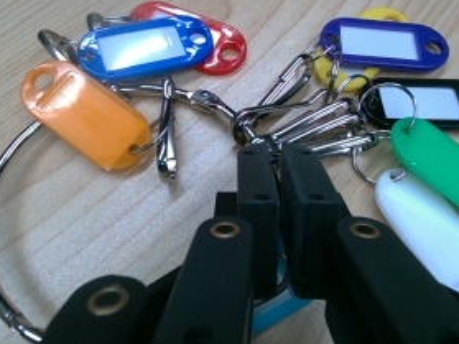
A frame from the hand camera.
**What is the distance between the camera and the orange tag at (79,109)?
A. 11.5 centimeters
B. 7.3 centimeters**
A. 11.5 centimeters

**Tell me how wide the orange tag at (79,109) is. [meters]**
0.021 meters

